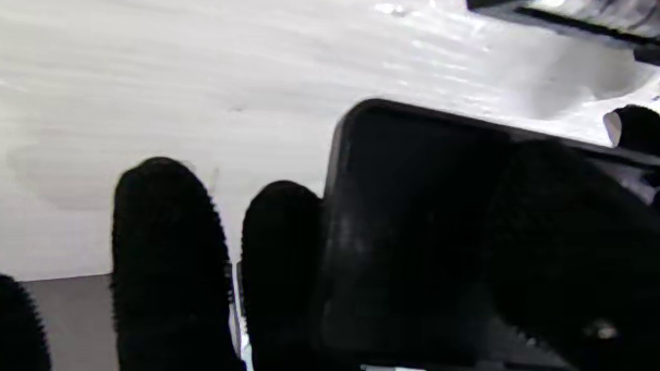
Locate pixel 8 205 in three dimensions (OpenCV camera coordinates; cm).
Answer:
(-10.2, 0.7, 19.1)

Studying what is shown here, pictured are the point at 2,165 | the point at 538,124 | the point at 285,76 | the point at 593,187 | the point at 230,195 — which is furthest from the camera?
the point at 230,195

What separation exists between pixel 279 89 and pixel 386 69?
0.024 m

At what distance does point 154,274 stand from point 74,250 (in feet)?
0.740

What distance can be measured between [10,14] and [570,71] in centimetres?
12.5

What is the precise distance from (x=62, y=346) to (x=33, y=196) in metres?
0.232

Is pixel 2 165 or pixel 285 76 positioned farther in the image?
pixel 2 165

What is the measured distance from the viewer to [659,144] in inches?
6.49

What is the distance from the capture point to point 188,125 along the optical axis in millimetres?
149

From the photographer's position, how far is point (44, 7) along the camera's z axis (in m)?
0.090

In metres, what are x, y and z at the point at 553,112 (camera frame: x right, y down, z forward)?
(0.072, -0.023, 0.193)

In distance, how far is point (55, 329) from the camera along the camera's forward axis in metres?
0.381

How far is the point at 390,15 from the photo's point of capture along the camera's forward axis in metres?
0.110

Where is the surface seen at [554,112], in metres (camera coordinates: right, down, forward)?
(0.072, -0.023, 0.193)

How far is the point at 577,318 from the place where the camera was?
67mm

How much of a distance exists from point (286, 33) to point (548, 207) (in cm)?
5.7

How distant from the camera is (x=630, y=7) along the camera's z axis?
0.306 ft

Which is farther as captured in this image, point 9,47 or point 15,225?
point 15,225

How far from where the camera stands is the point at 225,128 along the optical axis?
0.155 m

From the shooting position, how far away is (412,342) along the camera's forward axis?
0.312 feet

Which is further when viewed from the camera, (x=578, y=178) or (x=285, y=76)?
(x=285, y=76)

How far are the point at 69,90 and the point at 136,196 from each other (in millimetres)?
35

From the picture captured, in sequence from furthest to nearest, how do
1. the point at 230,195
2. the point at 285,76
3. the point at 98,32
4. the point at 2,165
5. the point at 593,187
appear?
the point at 230,195, the point at 2,165, the point at 285,76, the point at 98,32, the point at 593,187
